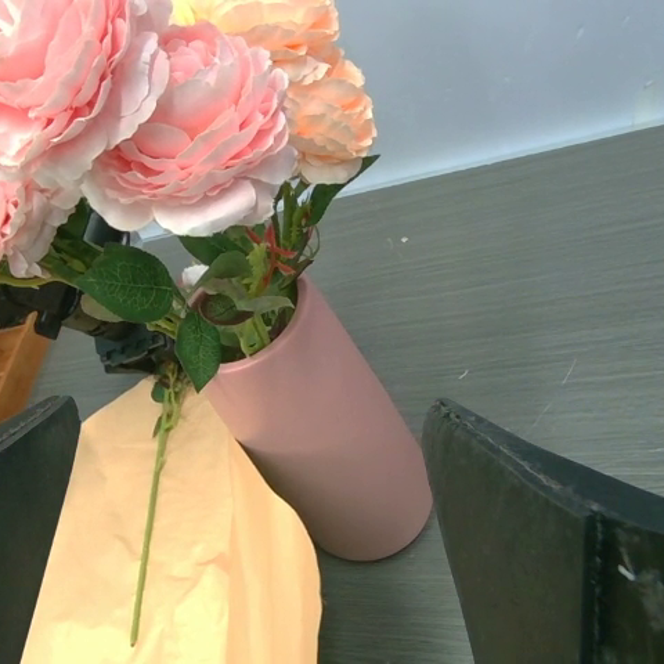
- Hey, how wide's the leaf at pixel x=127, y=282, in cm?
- roughly 4.4 cm
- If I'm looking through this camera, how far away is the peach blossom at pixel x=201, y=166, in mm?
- Approximately 184 mm.
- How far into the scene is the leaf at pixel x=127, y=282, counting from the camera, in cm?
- About 28.3 cm from the camera.
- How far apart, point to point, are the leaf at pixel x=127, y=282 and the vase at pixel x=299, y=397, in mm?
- I get 123 mm.
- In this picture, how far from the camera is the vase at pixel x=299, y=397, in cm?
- The vase at pixel x=299, y=397 sits about 34.7 cm away.
